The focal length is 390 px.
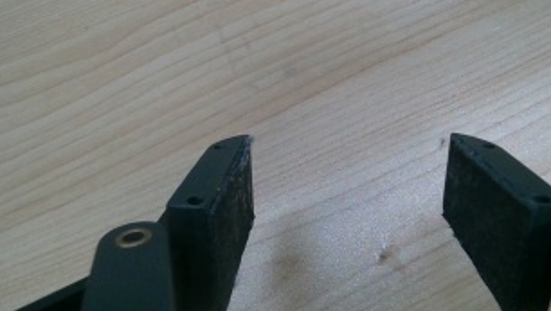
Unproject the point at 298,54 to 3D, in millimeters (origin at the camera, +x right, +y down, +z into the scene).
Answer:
(10, -43, 164)

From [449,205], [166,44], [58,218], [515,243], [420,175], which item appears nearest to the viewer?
[515,243]

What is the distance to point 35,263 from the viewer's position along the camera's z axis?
0.489 feet

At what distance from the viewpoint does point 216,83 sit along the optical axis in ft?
0.55

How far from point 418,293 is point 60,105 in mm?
164

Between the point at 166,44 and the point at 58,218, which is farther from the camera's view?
the point at 166,44

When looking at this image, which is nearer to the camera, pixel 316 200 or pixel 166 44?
pixel 316 200

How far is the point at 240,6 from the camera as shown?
18.2 cm

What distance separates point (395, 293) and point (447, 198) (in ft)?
0.12

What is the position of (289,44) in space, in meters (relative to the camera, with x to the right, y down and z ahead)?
(0.006, -0.048, 0.167)

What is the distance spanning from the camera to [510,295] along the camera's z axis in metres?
0.07

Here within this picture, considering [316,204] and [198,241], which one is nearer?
[198,241]

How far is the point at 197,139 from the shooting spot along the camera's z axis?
6.17 inches

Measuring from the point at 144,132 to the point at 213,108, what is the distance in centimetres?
2.9

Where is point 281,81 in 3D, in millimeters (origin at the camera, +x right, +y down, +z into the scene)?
(3, -30, 160)

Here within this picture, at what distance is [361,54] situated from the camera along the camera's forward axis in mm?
158

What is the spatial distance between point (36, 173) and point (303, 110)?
0.11m

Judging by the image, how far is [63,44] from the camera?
194 mm

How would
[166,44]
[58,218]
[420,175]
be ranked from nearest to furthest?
[420,175] < [58,218] < [166,44]

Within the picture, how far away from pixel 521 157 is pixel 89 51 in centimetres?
18.8

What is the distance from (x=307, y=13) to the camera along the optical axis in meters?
0.17

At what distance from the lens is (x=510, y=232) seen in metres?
0.07

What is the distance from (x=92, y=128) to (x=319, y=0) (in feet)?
0.37
